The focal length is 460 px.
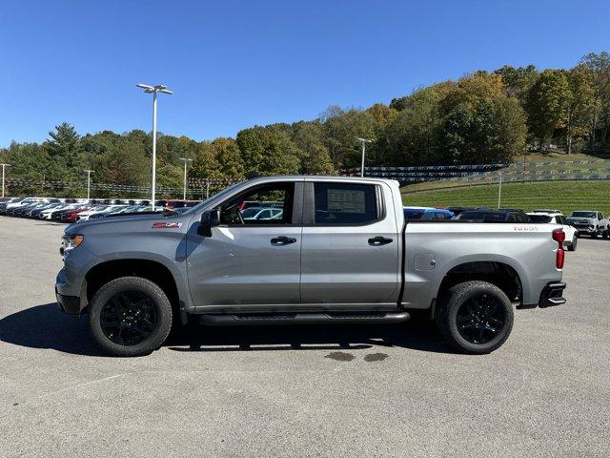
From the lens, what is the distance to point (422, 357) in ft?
16.2

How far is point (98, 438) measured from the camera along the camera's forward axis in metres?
3.19

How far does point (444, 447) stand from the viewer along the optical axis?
3.12 metres

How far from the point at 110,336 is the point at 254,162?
236 ft

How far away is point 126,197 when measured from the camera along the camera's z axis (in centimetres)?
7919

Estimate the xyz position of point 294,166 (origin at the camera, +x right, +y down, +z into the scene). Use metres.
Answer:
(-1.87, -10.68, 79.19)

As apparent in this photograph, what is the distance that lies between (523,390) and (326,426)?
1.91m

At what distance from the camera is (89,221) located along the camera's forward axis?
4891mm

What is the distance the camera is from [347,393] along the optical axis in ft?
13.1

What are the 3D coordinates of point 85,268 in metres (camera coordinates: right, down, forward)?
(-2.21, 0.40, 4.66)

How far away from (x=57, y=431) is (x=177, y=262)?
6.04ft

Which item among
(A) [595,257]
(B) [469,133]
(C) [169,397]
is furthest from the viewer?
(B) [469,133]

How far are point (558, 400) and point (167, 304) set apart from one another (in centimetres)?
370

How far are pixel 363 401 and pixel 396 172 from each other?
7690cm

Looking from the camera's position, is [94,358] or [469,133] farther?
[469,133]

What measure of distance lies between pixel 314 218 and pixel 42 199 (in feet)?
172

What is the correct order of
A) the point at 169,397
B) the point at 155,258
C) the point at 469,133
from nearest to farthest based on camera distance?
the point at 169,397 < the point at 155,258 < the point at 469,133

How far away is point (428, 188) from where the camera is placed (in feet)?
221

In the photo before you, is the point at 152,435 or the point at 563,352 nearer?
the point at 152,435

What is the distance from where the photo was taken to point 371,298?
16.2ft

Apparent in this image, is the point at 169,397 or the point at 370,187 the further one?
the point at 370,187

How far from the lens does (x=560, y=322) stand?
6512 mm

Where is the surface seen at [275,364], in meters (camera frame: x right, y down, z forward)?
(-0.29, 1.36, 4.67)
